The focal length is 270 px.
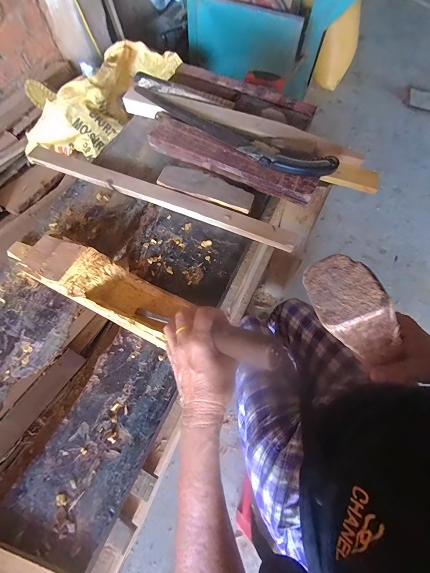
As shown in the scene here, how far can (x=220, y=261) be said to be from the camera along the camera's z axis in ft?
1.687

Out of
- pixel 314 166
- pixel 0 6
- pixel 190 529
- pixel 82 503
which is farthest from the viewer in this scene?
pixel 0 6

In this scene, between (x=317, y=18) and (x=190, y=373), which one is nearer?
(x=190, y=373)

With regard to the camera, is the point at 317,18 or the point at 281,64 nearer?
the point at 317,18

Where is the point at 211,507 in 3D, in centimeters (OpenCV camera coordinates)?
(-0.3, 21.0, 26.0)

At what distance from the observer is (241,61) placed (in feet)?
4.982

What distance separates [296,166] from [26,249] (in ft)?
1.746

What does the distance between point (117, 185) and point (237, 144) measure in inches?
10.34

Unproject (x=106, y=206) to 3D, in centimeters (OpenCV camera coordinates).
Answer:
(-22.2, -16.5, 56.2)

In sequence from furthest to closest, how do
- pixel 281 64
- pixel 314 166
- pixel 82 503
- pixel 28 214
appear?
pixel 281 64 → pixel 28 214 → pixel 314 166 → pixel 82 503

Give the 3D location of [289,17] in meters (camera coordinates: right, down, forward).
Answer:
(0.347, -1.256, 1.278)

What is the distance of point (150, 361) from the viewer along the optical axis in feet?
1.437

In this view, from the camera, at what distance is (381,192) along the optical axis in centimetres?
149.2

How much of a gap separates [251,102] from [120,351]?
0.679m

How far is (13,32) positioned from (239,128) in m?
1.330

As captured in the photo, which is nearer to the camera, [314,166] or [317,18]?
[314,166]

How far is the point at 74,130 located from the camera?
1.059 m

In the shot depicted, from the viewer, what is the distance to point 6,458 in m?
0.715

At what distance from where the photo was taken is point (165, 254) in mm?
518

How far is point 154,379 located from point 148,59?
1486 mm

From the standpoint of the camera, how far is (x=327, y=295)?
0.170 m

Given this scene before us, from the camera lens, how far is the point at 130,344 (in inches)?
17.65

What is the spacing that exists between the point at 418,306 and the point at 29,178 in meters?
1.804
